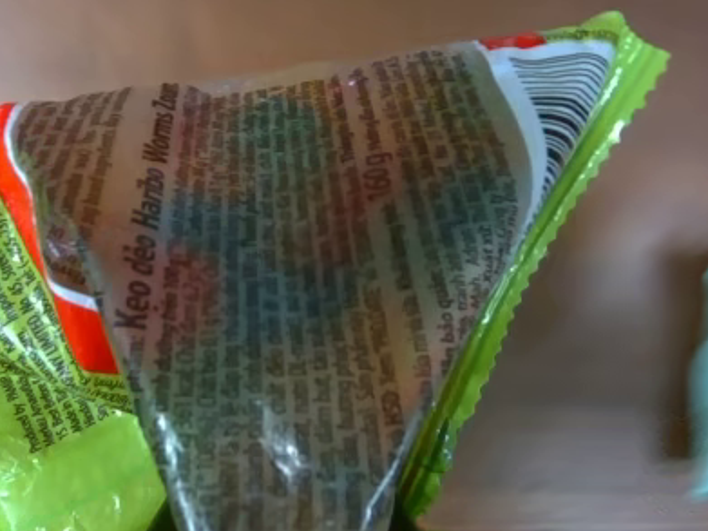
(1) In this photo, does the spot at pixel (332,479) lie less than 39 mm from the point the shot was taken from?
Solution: No.
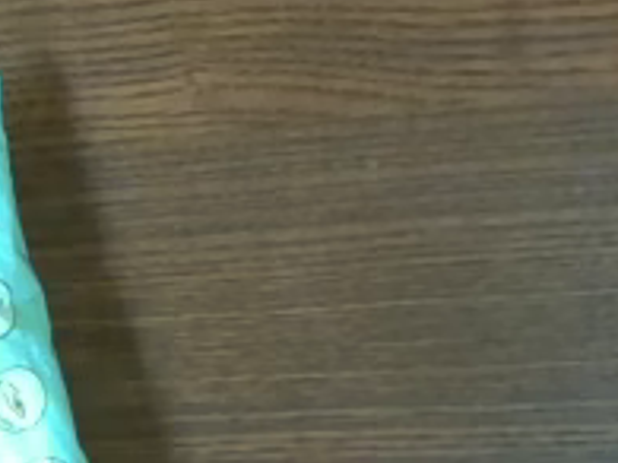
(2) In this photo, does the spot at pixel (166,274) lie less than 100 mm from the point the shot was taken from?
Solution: No.
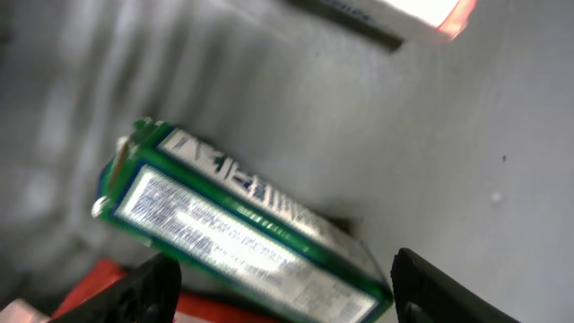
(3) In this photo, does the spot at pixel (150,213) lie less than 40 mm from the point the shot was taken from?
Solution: No.
